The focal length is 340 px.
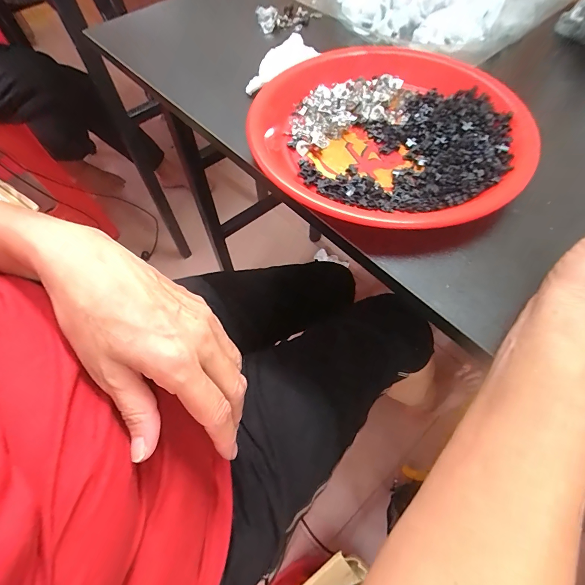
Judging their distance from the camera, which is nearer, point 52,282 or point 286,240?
point 52,282

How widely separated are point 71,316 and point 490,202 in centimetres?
27.3

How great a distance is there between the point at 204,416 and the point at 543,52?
53.2 cm

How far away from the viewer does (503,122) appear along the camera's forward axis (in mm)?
288

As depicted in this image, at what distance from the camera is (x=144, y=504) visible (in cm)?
21.4

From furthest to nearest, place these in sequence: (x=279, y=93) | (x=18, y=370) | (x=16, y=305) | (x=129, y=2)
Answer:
(x=129, y=2)
(x=279, y=93)
(x=16, y=305)
(x=18, y=370)

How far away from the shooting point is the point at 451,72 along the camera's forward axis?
1.092 feet

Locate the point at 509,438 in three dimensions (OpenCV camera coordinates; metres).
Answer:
(0.098, 0.066, 0.154)

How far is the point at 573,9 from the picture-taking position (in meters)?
0.379

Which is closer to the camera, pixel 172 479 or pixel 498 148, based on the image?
pixel 172 479

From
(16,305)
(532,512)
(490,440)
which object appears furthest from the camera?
(16,305)

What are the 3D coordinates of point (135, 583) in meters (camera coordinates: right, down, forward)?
(-0.093, 0.173, 0.202)

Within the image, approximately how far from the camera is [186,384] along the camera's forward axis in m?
0.190

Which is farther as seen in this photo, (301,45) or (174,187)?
(174,187)

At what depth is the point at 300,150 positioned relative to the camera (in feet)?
0.992

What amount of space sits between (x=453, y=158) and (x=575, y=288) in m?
0.148

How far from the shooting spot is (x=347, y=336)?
529 millimetres

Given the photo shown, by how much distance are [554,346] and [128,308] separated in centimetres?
21.9

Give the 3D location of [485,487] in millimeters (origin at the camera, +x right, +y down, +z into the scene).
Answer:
(83, 84, 148)

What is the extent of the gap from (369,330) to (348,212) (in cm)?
32.0

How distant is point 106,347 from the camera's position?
18.4 cm

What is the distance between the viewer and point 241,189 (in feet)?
4.255

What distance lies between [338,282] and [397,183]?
0.303m
